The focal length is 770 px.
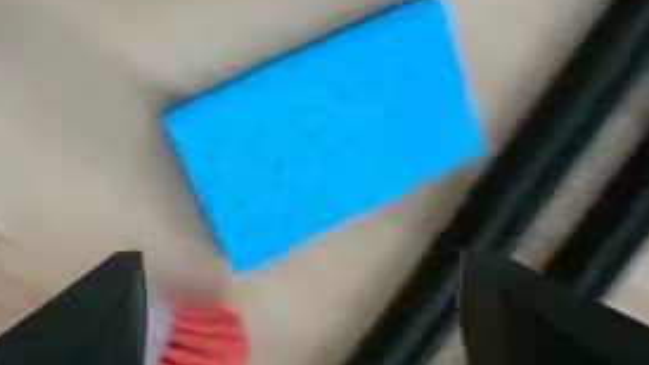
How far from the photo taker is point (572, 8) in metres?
0.301

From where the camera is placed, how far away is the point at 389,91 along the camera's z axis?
271mm

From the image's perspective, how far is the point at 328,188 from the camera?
0.275m

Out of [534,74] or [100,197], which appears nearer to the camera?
[100,197]

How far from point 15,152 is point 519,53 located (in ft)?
0.617

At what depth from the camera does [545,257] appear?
33.0cm

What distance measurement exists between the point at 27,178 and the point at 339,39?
4.55 inches

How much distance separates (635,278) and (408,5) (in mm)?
172

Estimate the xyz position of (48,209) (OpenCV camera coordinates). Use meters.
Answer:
(-0.095, 0.009, 0.257)

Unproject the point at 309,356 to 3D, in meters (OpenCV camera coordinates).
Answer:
(-0.007, 0.070, 0.315)

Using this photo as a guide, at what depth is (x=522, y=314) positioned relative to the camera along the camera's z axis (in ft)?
0.296

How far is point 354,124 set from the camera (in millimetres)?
271

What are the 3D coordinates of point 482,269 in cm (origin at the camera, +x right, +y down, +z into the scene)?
(2.0, 1.1, 10.3)

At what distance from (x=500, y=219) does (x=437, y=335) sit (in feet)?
0.169

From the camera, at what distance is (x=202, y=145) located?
255mm

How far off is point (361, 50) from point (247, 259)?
83 millimetres

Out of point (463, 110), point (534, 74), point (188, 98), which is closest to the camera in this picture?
point (188, 98)

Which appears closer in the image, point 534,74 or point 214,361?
point 214,361

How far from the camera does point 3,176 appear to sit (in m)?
0.248

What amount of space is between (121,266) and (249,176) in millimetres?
167

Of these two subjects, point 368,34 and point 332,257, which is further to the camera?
point 332,257

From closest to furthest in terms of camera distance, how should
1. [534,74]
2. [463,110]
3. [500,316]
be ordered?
[500,316], [463,110], [534,74]

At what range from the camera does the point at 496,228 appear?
30.2 centimetres
